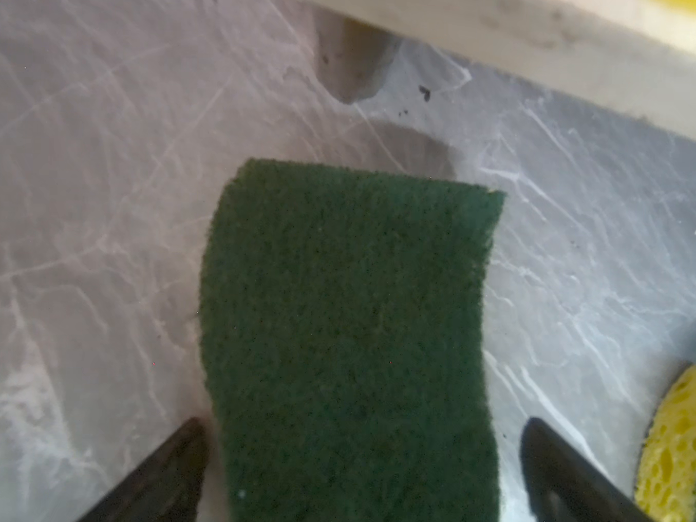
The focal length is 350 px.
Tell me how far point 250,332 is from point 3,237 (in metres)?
0.07

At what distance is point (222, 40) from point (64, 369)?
0.315 feet

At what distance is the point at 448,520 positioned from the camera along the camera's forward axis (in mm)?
85

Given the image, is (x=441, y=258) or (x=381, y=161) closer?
(x=441, y=258)

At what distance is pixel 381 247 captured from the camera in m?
0.08

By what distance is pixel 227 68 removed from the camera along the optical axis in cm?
10.0

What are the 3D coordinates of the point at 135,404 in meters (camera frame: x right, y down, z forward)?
(-0.059, 0.037, 0.102)

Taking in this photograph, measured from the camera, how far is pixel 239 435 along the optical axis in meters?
0.08

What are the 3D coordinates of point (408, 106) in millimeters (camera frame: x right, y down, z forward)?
(19, -46, 106)

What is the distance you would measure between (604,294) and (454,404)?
7.4 cm

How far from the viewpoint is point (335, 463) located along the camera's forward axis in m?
0.08

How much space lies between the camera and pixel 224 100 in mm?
100

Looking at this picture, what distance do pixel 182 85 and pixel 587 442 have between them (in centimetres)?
16.7

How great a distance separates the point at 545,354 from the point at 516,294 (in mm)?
22

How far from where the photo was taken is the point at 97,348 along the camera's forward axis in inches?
3.93

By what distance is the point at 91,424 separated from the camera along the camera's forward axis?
0.330 ft

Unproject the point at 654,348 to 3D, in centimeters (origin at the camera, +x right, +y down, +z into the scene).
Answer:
(10.9, 2.9, 11.8)

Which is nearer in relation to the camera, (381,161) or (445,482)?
(445,482)

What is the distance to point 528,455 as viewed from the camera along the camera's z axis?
9.3 centimetres

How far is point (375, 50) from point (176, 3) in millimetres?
63
